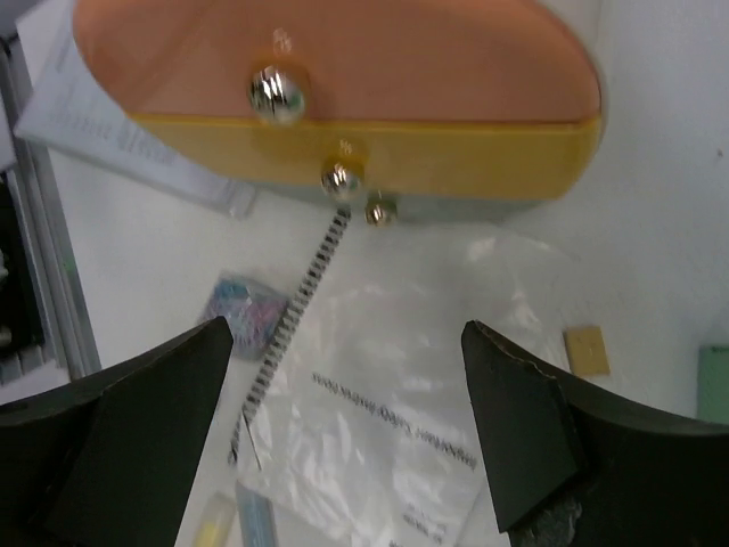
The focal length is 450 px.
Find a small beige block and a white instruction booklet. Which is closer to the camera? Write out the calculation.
Small beige block: at (586, 344), depth ≈ 29.6 cm
White instruction booklet: at (70, 116), depth ≈ 47.3 cm
Compare the depths: 29.6 < 47.3
Closer: small beige block
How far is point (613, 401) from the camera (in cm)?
8.3
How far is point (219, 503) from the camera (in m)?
0.37
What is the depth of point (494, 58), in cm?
13.9
